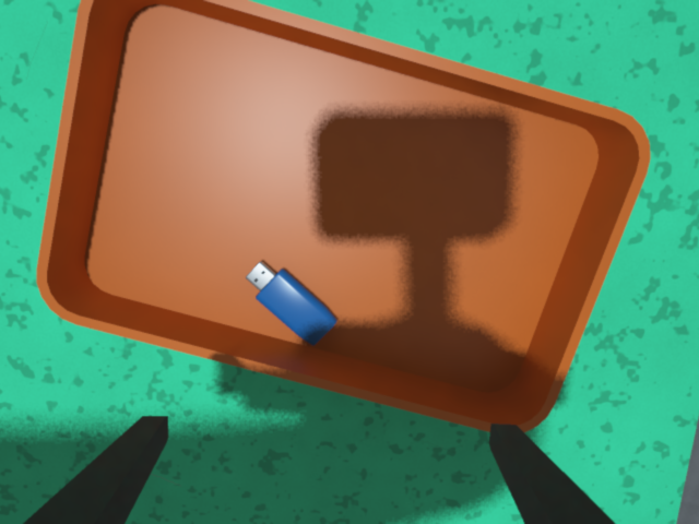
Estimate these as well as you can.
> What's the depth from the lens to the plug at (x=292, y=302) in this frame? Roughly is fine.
174mm
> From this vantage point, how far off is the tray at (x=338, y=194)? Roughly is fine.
172mm
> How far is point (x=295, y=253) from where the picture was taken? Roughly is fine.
176mm
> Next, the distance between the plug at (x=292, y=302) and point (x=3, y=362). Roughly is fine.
110mm
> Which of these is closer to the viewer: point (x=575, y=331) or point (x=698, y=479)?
Point (x=575, y=331)
